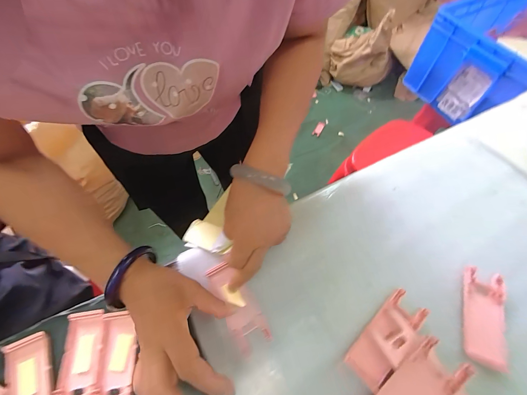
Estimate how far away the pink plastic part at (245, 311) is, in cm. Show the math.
Edges: (206, 272), (249, 350)
True size ≈ 10.7 cm
Size in pixels = sqrt((249 - 206)^2 + (350 - 272)^2) = 89 px
Focal length ≈ 240 px
Depth = focal length * true size / size in pixels = 240 * 10.7 / 89 = 28.9 cm
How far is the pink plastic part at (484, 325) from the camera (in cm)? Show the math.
Edges: (476, 267), (479, 363)
True size ≈ 10.7 cm
Size in pixels = sqrt((479 - 476)^2 + (363 - 267)^2) = 96 px
Depth = focal length * true size / size in pixels = 240 * 10.7 / 96 = 26.8 cm
